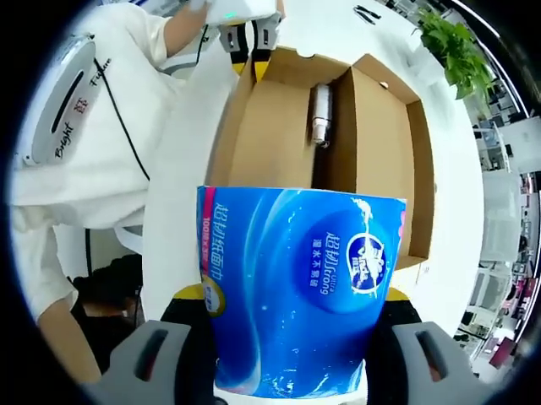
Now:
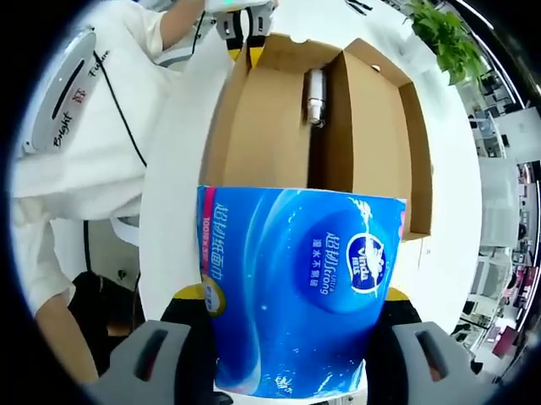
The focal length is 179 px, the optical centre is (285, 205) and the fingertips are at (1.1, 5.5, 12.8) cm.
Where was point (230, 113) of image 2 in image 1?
[235, 125]
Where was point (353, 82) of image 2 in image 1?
[360, 98]
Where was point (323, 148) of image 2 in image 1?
[327, 168]
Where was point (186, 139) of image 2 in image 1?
[189, 154]
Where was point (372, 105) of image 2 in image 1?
[378, 126]
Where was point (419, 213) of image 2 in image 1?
[419, 235]
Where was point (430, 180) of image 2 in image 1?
[433, 201]
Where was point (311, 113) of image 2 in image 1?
[316, 133]
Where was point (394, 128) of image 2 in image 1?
[399, 147]
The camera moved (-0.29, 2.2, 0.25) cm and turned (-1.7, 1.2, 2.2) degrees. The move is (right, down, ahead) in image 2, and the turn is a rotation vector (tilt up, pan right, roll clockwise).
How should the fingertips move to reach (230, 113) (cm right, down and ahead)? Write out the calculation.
Same point in image 1: (235, 125)
Lens distortion: too large to triangulate
Depth by eye: about 21.4 cm
Right of the camera: about -7.6 cm
Down from the camera: about -12.7 cm
Offset = (right, down, depth) - fingertips = (-7.6, -12.7, 21.4) - (1.1, 5.5, 12.8) = (-8.7, -18.2, 8.6) cm
If I closed now, would that point be between the fingertips? no
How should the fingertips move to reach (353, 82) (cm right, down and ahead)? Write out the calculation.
Same point in image 1: (360, 98)
Lens distortion: too large to triangulate
Depth by eye: about 19.6 cm
Right of the camera: about 9.8 cm
Down from the camera: about -17.7 cm
Offset = (right, down, depth) - fingertips = (9.8, -17.7, 19.6) - (1.1, 5.5, 12.8) = (8.7, -23.2, 6.8) cm
If I closed now, would that point be between the fingertips? no
